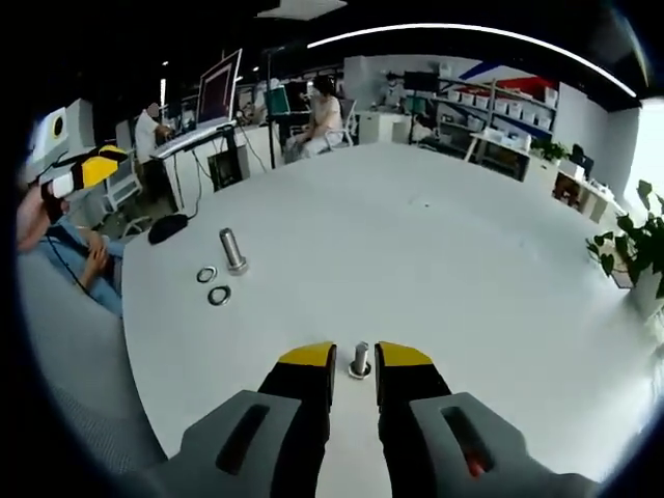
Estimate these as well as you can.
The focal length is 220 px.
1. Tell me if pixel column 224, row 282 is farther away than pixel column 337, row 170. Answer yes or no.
No.
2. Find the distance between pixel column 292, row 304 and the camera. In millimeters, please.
About 235mm.
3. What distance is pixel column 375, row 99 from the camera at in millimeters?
About 4879mm.
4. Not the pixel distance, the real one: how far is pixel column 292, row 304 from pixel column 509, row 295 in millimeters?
About 286mm.
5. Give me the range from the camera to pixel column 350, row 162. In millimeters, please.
About 670mm.
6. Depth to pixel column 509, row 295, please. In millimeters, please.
About 237mm.
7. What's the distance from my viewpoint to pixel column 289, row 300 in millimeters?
About 240mm.
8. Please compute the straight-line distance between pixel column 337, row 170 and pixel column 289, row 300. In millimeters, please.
About 456mm.
